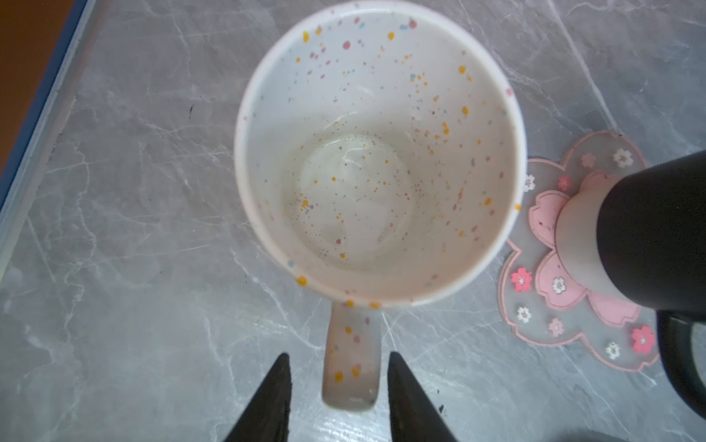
the speckled white cup near 378,154 z-depth: 7 inches.
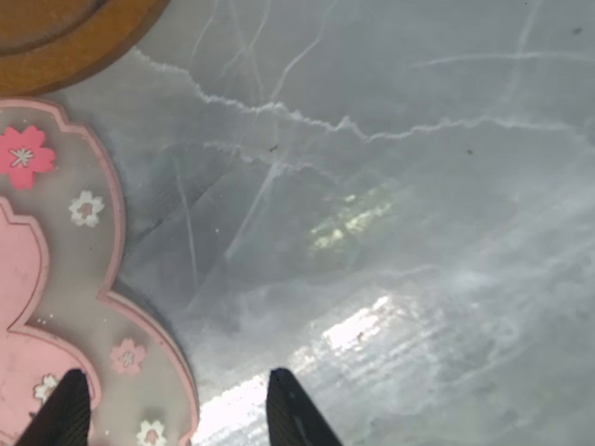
the point at 100,391 z-depth: 5 inches.
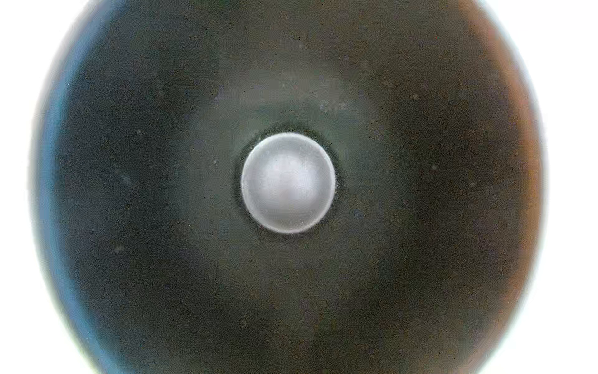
the point at 314,328 z-depth: 4 inches.
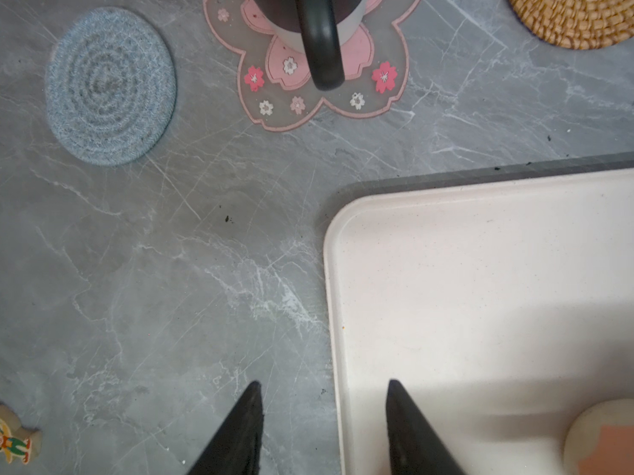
the knitted coaster near 109,86 z-depth: 8 inches.
